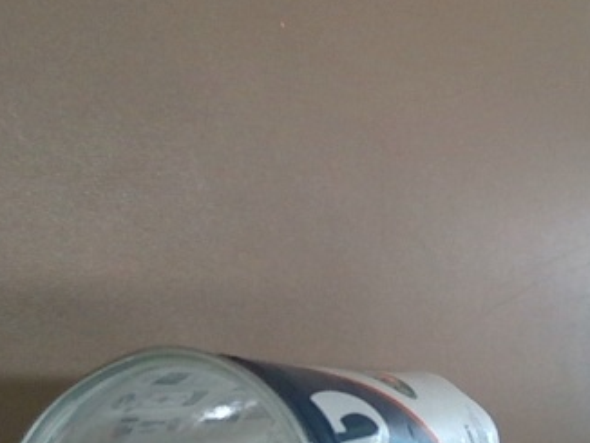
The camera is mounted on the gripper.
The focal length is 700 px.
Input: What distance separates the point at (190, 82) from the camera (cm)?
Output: 27.0 cm
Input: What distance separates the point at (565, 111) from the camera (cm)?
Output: 47.6 cm
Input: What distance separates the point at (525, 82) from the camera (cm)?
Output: 43.8 cm
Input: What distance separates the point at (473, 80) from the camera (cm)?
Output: 39.7 cm
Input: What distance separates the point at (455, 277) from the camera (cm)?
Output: 38.1 cm
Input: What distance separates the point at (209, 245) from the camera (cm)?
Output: 27.3 cm
